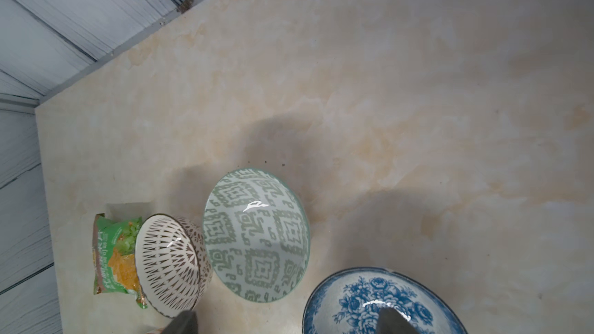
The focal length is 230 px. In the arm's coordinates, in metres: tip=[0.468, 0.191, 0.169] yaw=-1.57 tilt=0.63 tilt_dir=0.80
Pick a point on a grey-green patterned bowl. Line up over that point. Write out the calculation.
Grey-green patterned bowl: at (255, 221)
Spot straight below the gripper: (356, 225)
Error right in the image ≈ -0.107 m
Error up in the image ≈ -0.004 m
Image right, in the arm's axes = (cos(yaw), sin(yaw)) = (cos(-1.57), sin(-1.57)) = (0.001, -1.000)
Image up, in the arm's axes = (-sin(yaw), cos(yaw)) = (1.000, 0.001)
Move = error right × image right + error up × image up = -0.107 × (0.001, -1.000) + (-0.004) × (1.000, 0.001) = (-0.004, 0.107) m
Target = tip + move = (0.468, 0.191) + (-0.004, 0.107) = (0.464, 0.298) m
Distance to move = √((-0.004)² + 0.107²) = 0.107 m
Lined up before moving (within 0.02 m)? 0.107 ≥ 0.02, so no
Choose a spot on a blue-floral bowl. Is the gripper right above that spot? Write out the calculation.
Blue-floral bowl: at (340, 316)
Spot straight below the gripper: (356, 225)
Error right in the image ≈ -0.007 m
Error up in the image ≈ -0.071 m
Image right, in the arm's axes = (cos(yaw), sin(yaw)) = (cos(-1.57), sin(-1.57)) = (0.001, -1.000)
Image up, in the arm's axes = (-sin(yaw), cos(yaw)) = (1.000, 0.001)
Move = error right × image right + error up × image up = -0.007 × (0.001, -1.000) + (-0.071) × (1.000, 0.001) = (-0.071, 0.007) m
Target = tip + move = (0.468, 0.191) + (-0.071, 0.007) = (0.397, 0.198) m
Distance to move = √((-0.071)² + 0.007²) = 0.071 m
Lined up (within 0.02 m)? 0.071 ≥ 0.02, so no
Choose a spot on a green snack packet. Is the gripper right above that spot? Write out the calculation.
Green snack packet: at (115, 236)
Spot straight below the gripper: (356, 225)
Error right in the image ≈ -0.350 m
Error up in the image ≈ -0.049 m
Image right, in the arm's axes = (cos(yaw), sin(yaw)) = (cos(-1.57), sin(-1.57)) = (0.001, -1.000)
Image up, in the arm's axes = (-sin(yaw), cos(yaw)) = (1.000, 0.001)
Move = error right × image right + error up × image up = -0.350 × (0.001, -1.000) + (-0.049) × (1.000, 0.001) = (-0.049, 0.350) m
Target = tip + move = (0.468, 0.191) + (-0.049, 0.350) = (0.419, 0.541) m
Distance to move = √((-0.049)² + 0.350²) = 0.353 m
Lined up (within 0.02 m)? 0.353 ≥ 0.02, so no
